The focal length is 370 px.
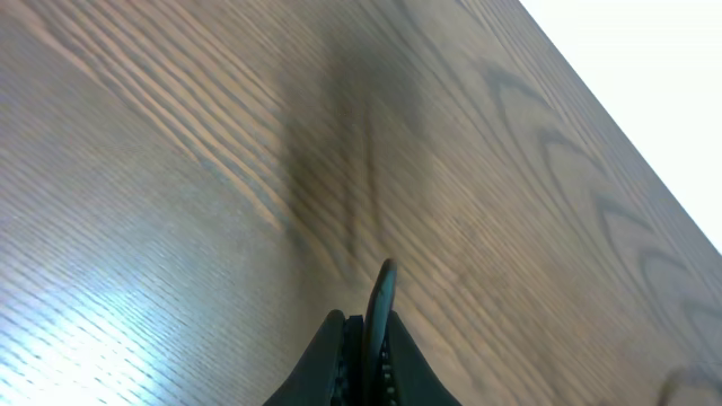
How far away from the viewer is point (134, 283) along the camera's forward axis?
0.241 meters

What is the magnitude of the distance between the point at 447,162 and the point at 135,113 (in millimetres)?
253

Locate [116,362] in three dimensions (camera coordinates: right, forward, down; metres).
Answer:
(-0.159, 0.233, 0.102)

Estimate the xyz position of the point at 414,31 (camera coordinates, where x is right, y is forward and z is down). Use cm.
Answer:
(4.7, 34.0, -16.1)

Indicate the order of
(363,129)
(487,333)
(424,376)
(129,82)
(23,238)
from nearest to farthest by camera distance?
(424,376)
(23,238)
(129,82)
(363,129)
(487,333)

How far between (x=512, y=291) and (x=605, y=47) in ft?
0.883

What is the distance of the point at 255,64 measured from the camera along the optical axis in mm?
282

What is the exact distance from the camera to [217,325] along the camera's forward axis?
0.846 ft

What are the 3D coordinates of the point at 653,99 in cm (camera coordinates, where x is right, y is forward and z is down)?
(31.1, 38.8, -11.1)

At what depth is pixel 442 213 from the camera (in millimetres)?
337

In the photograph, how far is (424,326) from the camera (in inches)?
12.62

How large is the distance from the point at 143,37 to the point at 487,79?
0.303m

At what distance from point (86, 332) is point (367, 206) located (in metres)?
0.210

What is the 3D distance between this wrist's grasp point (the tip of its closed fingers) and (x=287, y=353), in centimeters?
20.4

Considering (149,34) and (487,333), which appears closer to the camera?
(149,34)

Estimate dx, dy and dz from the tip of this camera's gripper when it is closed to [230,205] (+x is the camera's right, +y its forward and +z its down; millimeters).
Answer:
(-96, 172, -32)

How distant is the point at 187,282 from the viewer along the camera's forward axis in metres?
0.253

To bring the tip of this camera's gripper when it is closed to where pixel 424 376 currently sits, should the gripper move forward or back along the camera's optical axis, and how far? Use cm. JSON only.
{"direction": "back", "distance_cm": 3.3}

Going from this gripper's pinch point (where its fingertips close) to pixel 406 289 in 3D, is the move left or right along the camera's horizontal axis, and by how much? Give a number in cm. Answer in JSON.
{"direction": "right", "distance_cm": 3.8}

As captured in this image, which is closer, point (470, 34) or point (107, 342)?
point (107, 342)

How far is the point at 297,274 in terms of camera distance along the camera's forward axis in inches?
11.10

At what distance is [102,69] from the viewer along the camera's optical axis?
0.796 ft

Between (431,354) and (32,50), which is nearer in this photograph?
(32,50)

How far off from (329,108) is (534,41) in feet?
0.836

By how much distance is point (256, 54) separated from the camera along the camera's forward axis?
0.283 meters

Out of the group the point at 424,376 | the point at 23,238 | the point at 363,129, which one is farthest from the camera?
the point at 363,129

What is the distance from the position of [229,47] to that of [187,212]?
0.418ft
